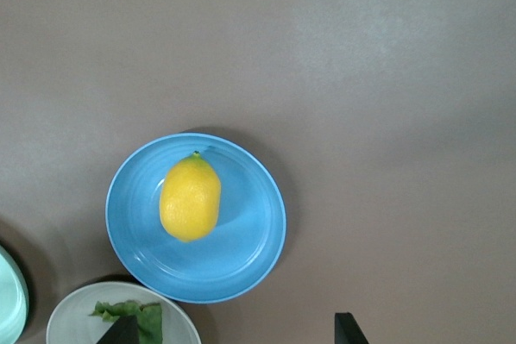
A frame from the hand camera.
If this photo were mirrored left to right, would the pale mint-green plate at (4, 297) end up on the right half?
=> yes
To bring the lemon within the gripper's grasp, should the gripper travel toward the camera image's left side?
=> yes
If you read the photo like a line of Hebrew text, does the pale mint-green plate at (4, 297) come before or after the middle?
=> after
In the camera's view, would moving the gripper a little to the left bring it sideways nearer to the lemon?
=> yes
